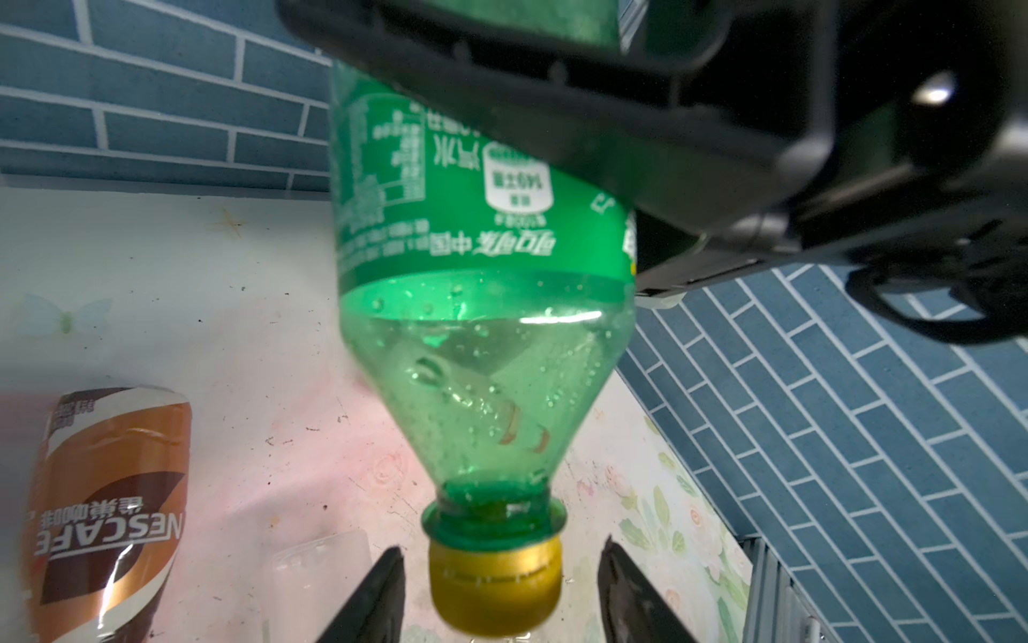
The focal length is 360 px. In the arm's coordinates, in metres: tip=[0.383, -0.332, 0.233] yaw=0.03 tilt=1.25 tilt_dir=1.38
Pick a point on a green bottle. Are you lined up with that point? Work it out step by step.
Green bottle: pixel (487, 251)
Going straight down, the gripper lands at: (308, 642)
Gap right in the image ≈ -0.040 m (as if seen from straight overhead; perspective puts the point's pixel right of the landing spot)
Gap up in the image ≈ 0.026 m
Image right, in the arm's axes = (cos(yaw), sin(yaw)) = (cos(0.03), sin(0.03)) = (1.000, 0.030)
Image up, in the arm's axes = (-sin(yaw), cos(yaw)) = (-0.030, 1.000)
Move = gap right · image right + gap up · image up = -0.040 · (1.000, 0.030) + 0.026 · (-0.030, 1.000) = (-0.041, 0.025) m
New position = tip + move = (0.383, -0.332) + (-0.041, 0.025) = (0.342, -0.307) m
Distance to move = √((-0.041)² + 0.025²) = 0.048 m
Lined up (within 0.02 m)? 0.048 ≥ 0.02, so no
